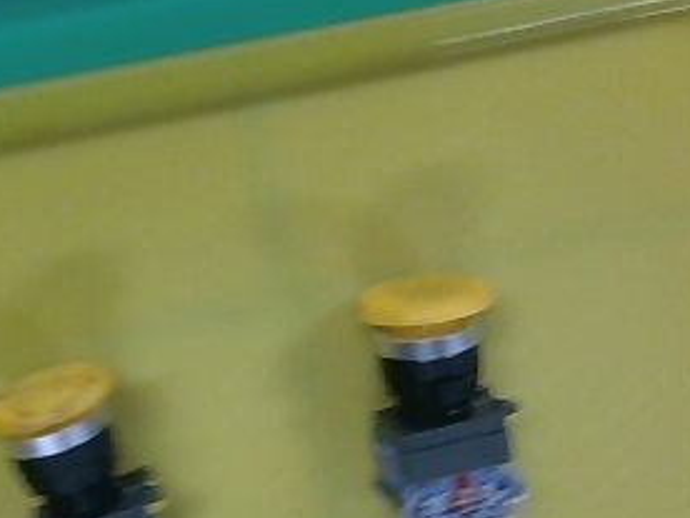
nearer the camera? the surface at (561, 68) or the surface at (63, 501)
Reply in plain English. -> The surface at (63, 501) is nearer the lens.
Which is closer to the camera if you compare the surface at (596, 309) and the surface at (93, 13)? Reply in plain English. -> Closer: the surface at (93, 13)
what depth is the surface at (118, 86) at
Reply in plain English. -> It's about 0.303 m away.
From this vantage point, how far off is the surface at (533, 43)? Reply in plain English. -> I'd estimate 0.347 m.
